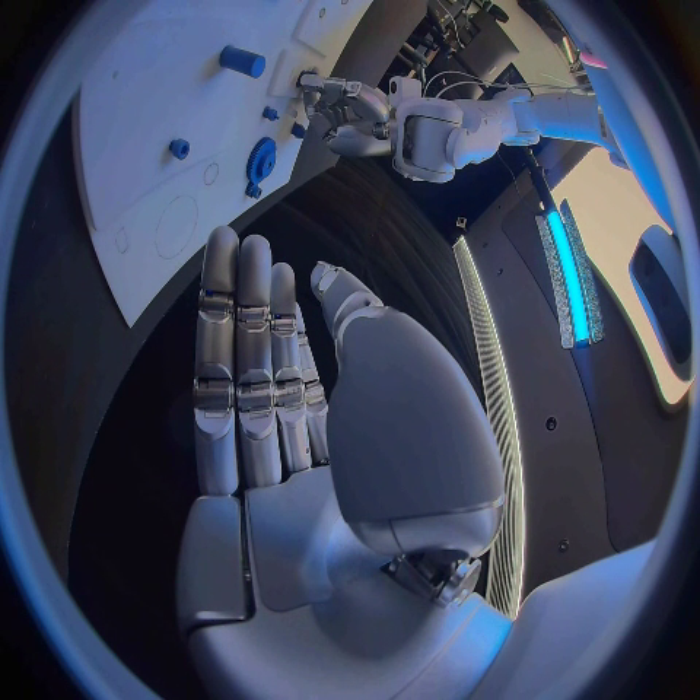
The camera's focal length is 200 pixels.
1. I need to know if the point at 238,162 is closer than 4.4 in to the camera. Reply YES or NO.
NO
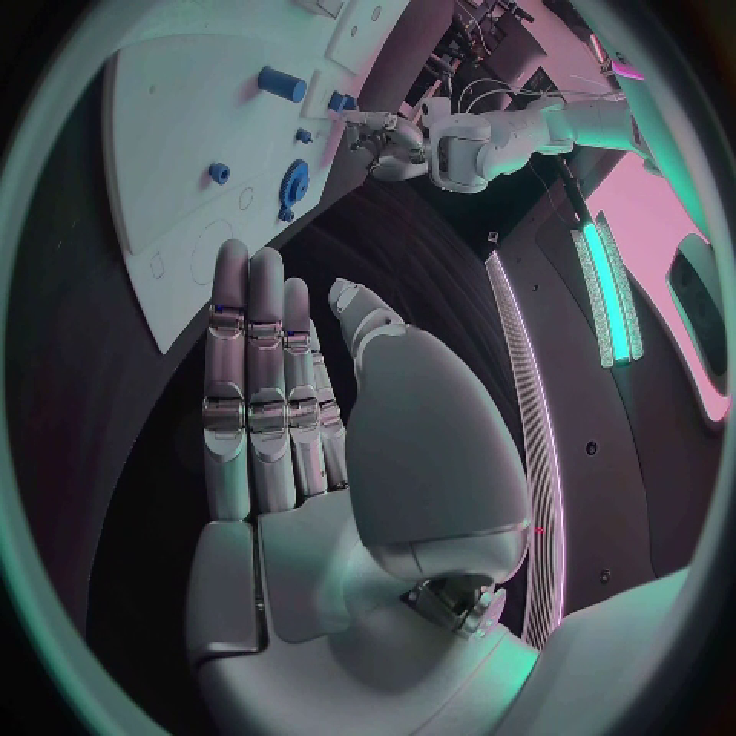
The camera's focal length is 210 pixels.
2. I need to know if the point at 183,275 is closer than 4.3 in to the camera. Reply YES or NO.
NO
